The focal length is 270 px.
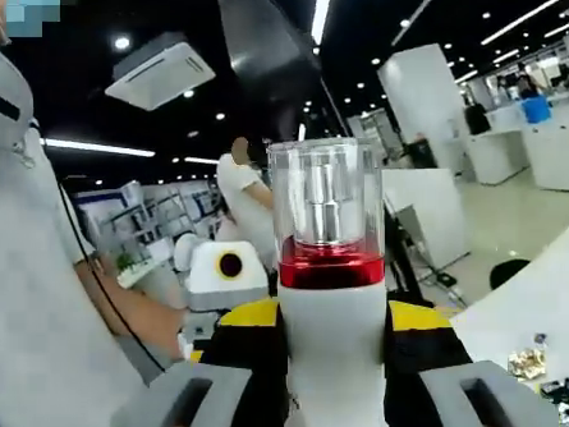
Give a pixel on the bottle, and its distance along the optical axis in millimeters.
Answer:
[330, 322], 86 millimeters

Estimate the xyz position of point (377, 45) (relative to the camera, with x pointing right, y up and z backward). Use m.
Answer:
(1.448, 2.775, -3.634)

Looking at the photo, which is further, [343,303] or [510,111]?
[510,111]

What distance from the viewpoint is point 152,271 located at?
3284mm

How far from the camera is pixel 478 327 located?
379 mm

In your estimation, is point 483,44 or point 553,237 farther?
point 483,44

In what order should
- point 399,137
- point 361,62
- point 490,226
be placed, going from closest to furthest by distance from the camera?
point 490,226, point 361,62, point 399,137

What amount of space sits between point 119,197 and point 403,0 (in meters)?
5.777

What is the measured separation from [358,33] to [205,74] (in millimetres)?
2337

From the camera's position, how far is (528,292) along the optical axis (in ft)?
1.184

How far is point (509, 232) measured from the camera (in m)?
1.710

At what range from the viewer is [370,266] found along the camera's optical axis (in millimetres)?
83

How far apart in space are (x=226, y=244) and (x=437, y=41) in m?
5.616

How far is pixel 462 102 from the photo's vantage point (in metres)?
3.660

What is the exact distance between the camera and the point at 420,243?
1912mm

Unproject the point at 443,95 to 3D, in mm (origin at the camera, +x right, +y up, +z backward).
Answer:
(2668, 2018, -3722)

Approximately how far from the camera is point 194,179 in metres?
5.405

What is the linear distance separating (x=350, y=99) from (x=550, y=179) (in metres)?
4.202
